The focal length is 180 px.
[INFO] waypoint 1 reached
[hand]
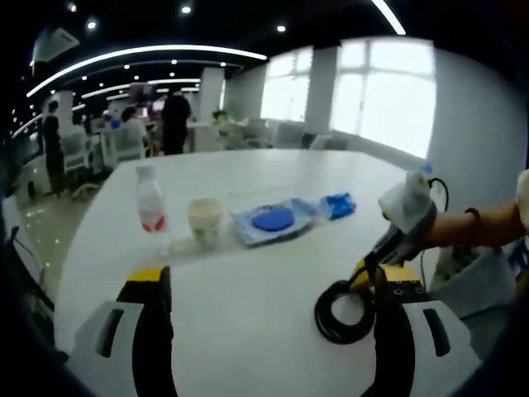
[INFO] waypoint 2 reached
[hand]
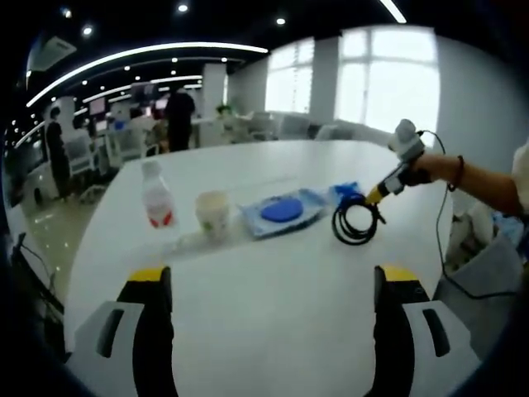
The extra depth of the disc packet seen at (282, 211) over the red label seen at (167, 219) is 6.2 inches.
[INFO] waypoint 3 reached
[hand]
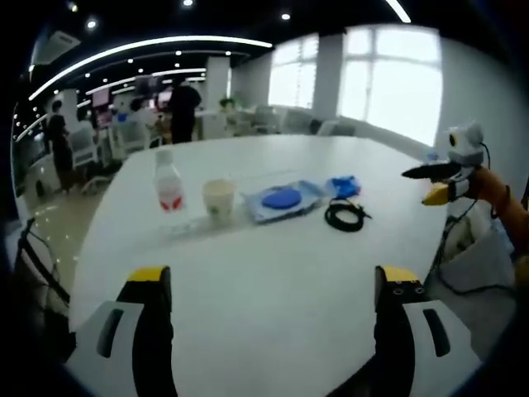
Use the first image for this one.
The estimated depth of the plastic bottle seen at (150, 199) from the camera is 9.0 inches.
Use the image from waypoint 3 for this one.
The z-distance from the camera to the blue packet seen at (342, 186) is 21.2 inches.
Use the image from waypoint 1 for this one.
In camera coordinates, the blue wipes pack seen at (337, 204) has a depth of 20.3 inches.
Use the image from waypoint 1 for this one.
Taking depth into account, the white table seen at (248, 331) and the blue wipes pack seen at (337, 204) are 17.1 inches apart.
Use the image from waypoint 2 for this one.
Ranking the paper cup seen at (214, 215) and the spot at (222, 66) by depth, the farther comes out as the spot at (222, 66).
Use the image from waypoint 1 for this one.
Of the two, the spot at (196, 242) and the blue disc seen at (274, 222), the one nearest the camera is the spot at (196, 242).
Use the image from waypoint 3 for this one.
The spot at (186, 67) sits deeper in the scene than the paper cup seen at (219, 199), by 161.7 inches.
